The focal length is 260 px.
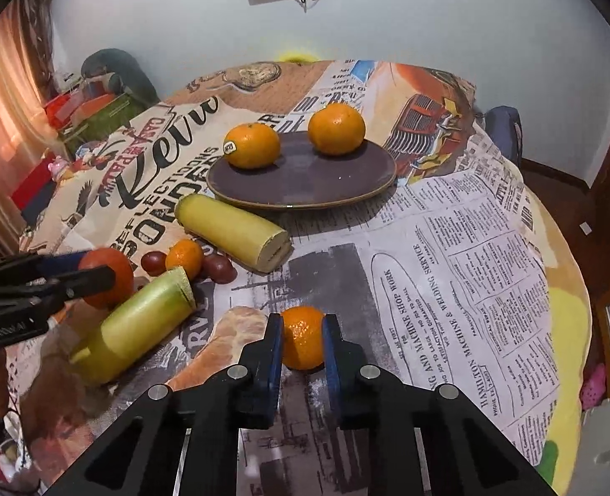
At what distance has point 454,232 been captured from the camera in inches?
7.79

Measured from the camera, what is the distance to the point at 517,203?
0.695 feet

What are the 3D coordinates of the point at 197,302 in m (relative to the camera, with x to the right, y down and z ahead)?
(-0.080, 0.040, 0.178)

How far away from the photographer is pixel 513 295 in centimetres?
15.4

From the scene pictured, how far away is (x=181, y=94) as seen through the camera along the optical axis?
46.6 cm

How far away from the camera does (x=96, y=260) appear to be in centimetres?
14.3

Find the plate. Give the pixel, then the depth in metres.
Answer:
(328, 183), 0.251 metres

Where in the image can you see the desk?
(453, 255)

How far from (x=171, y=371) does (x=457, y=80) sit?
2.319 feet

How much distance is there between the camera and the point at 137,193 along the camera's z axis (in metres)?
0.29

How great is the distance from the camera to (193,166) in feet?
1.01

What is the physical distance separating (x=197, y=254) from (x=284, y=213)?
0.279 feet

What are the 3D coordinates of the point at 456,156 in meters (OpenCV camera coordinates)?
(0.188, -0.115, 0.268)

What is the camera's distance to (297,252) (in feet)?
0.66

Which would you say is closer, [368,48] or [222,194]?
[222,194]

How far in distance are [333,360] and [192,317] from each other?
0.13 meters

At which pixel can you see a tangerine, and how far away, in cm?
[302, 337], 12.8 cm

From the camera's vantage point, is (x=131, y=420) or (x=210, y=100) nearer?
(x=131, y=420)

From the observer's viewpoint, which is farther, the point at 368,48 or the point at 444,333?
the point at 368,48

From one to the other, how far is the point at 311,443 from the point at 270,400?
0.08m
